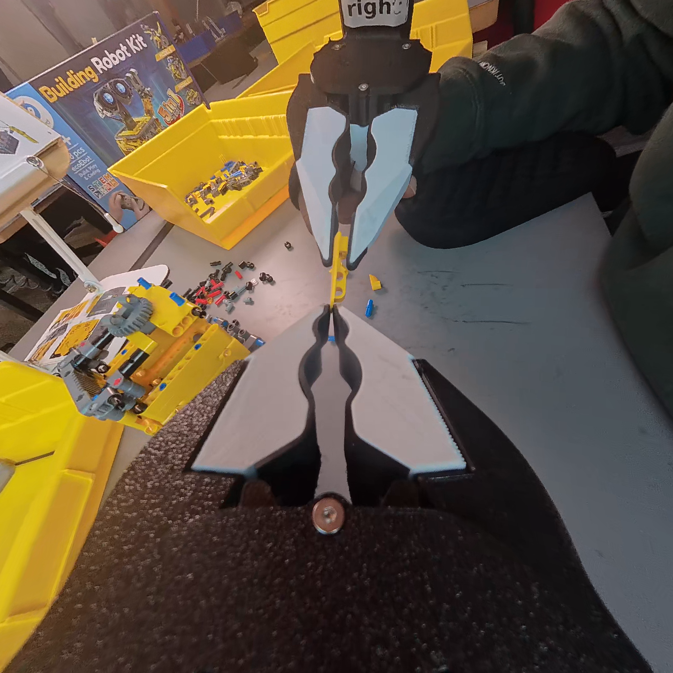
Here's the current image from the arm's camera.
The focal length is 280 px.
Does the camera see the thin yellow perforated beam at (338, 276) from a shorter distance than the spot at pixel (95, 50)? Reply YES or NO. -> YES
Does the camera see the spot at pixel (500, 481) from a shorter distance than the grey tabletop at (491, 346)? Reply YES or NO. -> YES
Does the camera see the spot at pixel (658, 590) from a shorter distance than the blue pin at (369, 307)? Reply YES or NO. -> YES
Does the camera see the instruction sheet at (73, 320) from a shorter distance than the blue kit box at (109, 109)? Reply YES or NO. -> YES
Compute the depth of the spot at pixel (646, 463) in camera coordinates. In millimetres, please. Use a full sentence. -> The spot at pixel (646, 463) has a depth from the camera of 140 millimetres.
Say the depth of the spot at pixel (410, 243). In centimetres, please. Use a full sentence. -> The range from the camera to the spot at pixel (410, 243) is 28.5 centimetres.
